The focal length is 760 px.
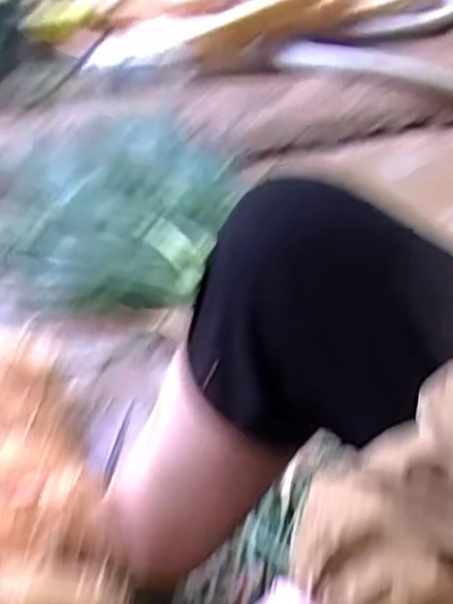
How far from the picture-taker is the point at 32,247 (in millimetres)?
1150

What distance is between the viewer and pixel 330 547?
0.335 metres

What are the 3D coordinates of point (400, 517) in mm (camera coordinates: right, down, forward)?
(79, 98, 331)

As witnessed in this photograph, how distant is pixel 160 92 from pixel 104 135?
0.262m

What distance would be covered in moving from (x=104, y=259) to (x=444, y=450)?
81.1 cm

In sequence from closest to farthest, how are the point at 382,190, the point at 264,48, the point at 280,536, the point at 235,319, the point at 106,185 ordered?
the point at 235,319 → the point at 280,536 → the point at 106,185 → the point at 382,190 → the point at 264,48

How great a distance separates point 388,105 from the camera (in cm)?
139.5

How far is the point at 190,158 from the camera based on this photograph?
138.8cm

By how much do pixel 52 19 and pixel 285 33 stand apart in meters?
0.449

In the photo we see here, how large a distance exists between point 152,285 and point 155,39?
72.2 cm

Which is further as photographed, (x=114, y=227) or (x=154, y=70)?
(x=154, y=70)

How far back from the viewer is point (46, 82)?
1501 mm

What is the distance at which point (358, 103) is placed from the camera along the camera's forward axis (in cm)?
139.6

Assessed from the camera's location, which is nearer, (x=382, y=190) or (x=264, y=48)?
(x=382, y=190)

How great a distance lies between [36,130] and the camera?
1.412 metres

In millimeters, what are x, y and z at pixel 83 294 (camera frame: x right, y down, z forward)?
(-197, -6, 1107)

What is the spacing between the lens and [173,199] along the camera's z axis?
1145 mm

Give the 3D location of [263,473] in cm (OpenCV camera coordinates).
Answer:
(3.0, 14.2, 61.8)

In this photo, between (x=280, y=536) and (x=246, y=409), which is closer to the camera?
(x=246, y=409)

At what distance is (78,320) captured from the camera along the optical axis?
1.074m

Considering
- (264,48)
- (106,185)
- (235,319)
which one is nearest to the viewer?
(235,319)

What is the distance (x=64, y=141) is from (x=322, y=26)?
585mm

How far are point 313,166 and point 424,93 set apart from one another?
250mm
